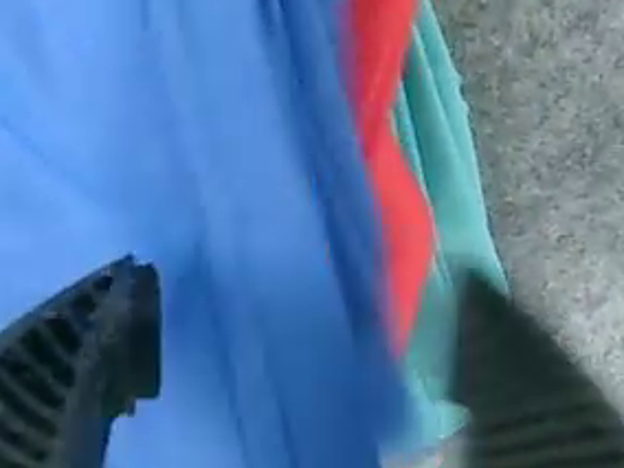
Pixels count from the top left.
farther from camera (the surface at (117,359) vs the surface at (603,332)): The surface at (603,332).
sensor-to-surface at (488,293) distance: 13.0 cm.
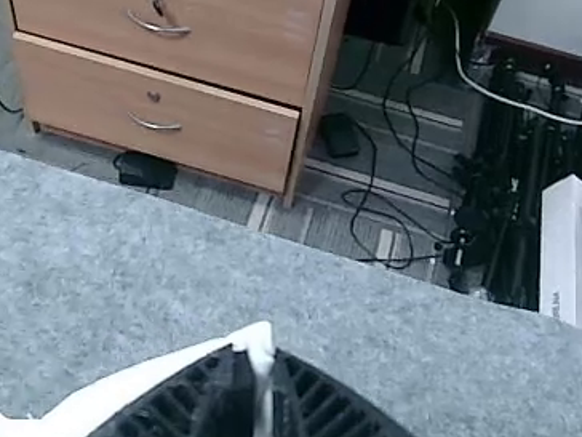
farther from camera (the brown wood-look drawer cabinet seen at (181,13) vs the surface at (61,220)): The brown wood-look drawer cabinet seen at (181,13).
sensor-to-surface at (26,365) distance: 32.5 cm.
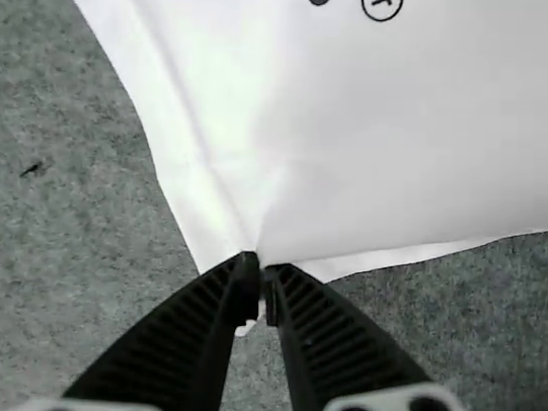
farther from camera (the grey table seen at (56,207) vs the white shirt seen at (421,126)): The grey table.
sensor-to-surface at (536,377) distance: 17.2 cm.
